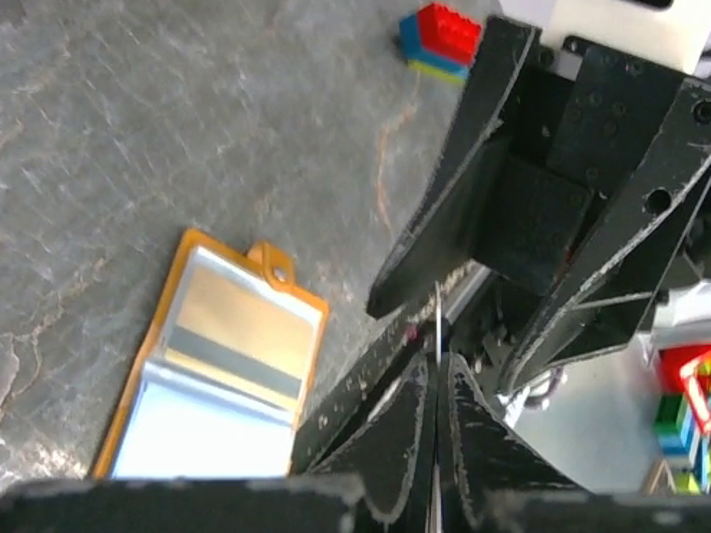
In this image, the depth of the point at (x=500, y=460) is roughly 8.0 centimeters.
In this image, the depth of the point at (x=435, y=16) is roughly 49.1 centimeters.
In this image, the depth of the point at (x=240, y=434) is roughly 34.3 centimeters.
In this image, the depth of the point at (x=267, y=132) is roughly 41.0 centimeters.
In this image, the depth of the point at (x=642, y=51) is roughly 21.9 centimeters.
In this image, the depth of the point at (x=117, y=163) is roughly 33.7 centimeters.
